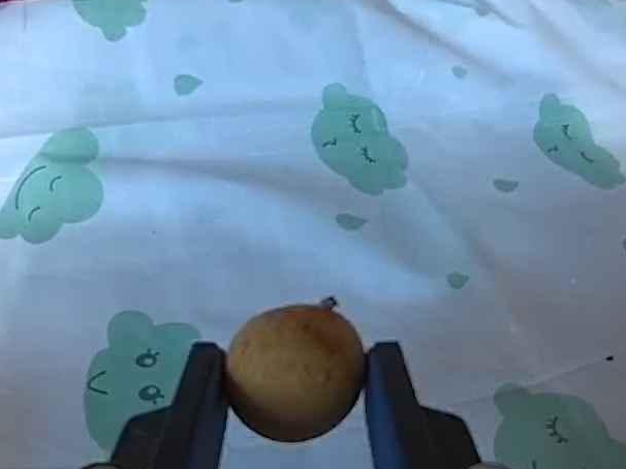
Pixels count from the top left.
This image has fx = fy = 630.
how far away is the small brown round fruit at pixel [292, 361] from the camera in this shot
10.5 cm.
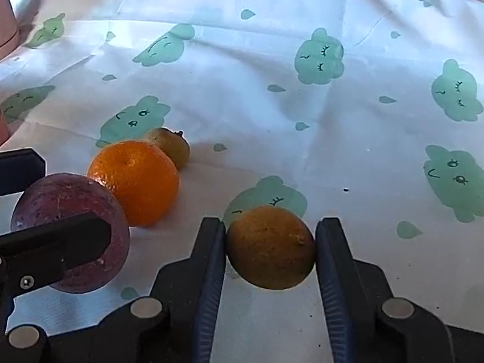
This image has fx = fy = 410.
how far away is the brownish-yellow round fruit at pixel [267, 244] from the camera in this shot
11.2 cm.
